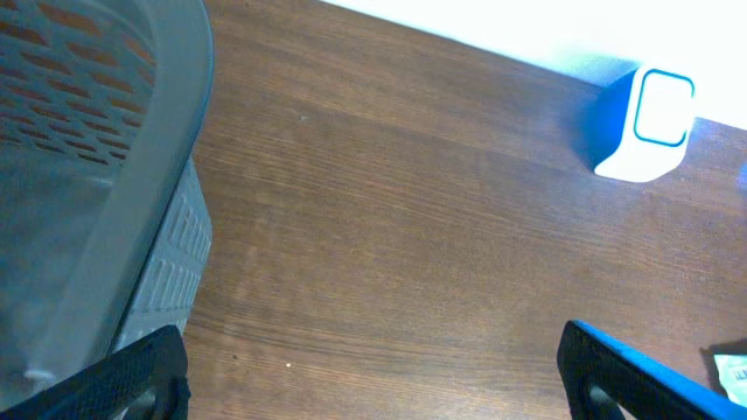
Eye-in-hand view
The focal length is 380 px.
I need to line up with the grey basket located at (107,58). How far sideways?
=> Left by 14.5 centimetres.
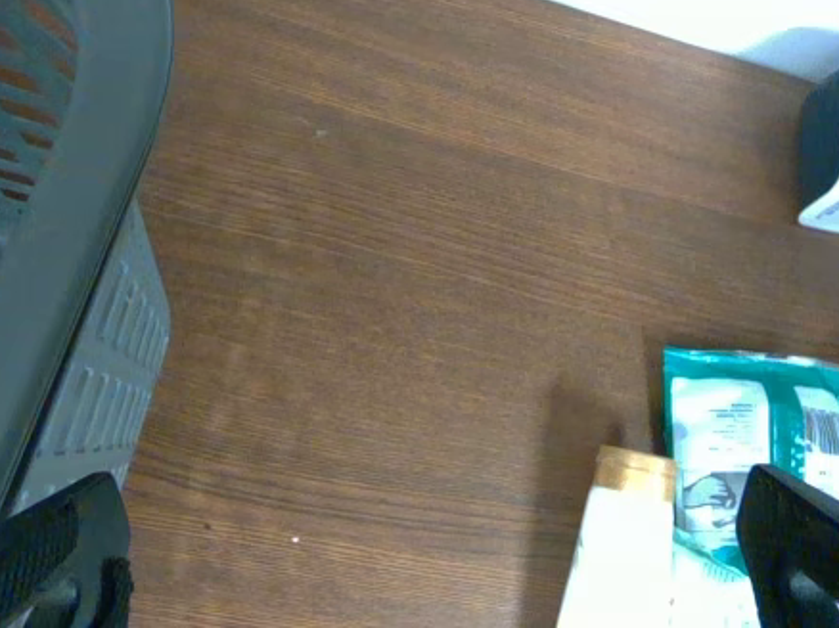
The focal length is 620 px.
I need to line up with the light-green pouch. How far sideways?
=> Right by 21.6 centimetres.
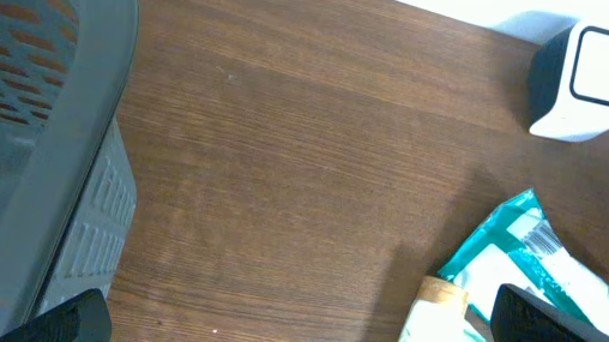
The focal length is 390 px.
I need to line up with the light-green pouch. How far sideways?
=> Right by 22.2 centimetres.
